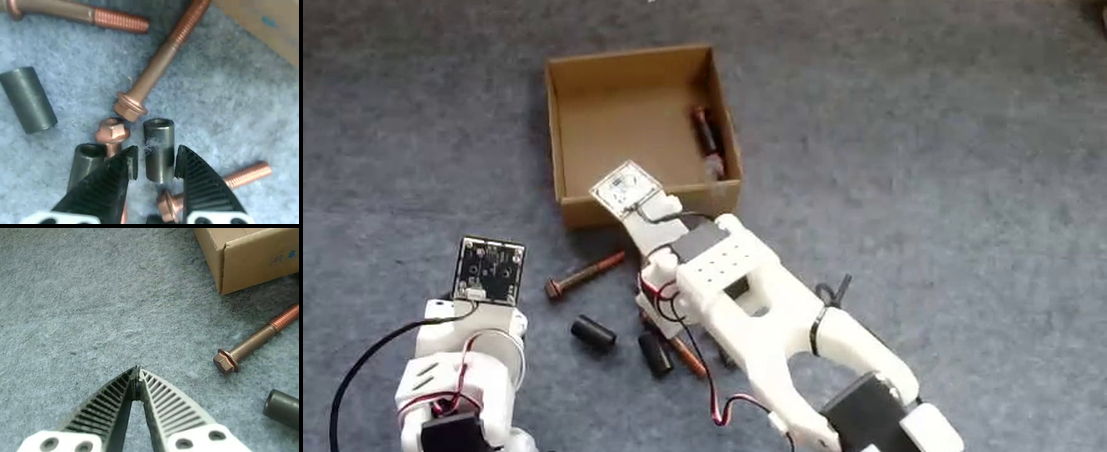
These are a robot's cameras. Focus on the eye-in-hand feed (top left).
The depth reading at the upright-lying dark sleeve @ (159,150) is 11.6 centimetres.
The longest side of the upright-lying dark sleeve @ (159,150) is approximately 3.8 centimetres.
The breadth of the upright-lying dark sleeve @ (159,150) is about 1.6 centimetres.
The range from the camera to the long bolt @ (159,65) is 11.2 centimetres.
